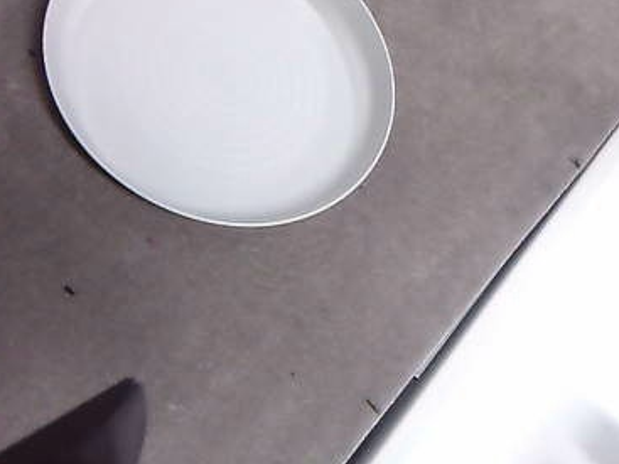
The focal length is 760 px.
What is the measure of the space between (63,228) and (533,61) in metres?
0.321

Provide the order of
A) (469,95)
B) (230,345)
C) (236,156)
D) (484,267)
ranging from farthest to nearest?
(469,95), (484,267), (236,156), (230,345)

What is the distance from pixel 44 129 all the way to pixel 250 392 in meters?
0.163

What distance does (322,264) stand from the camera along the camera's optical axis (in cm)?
41.6

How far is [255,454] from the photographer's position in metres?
0.375

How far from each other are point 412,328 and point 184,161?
0.151 meters

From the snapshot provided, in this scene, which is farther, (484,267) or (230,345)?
(484,267)

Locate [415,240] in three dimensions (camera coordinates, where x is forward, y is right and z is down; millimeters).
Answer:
(438, 61, 5)

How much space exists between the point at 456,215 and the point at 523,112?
0.097m

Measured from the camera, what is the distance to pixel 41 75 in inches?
15.69

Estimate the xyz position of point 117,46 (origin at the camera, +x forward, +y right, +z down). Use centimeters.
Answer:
(41.1, -9.9, -9.7)

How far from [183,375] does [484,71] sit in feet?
0.896

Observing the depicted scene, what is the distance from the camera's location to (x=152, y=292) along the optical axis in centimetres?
38.3

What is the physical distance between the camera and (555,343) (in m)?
0.448

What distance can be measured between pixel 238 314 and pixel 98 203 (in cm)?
8.7

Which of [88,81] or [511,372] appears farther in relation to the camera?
[511,372]

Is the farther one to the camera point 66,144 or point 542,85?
point 542,85

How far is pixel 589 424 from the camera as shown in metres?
0.438

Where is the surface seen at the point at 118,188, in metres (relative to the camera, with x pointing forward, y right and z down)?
(0.394, -0.094, -0.022)

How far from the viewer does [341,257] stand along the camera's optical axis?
420 mm

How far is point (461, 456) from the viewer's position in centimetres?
40.8

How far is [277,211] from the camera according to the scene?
1.341 ft

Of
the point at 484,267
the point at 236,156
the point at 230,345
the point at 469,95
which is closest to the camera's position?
the point at 230,345
